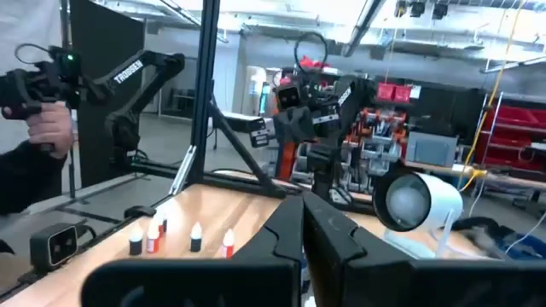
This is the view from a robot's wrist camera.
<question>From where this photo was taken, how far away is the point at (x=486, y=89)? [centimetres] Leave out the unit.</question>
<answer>404</answer>
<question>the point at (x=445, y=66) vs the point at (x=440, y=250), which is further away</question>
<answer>point at (x=445, y=66)</answer>
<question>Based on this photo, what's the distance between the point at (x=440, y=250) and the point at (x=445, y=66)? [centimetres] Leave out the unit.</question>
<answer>460</answer>
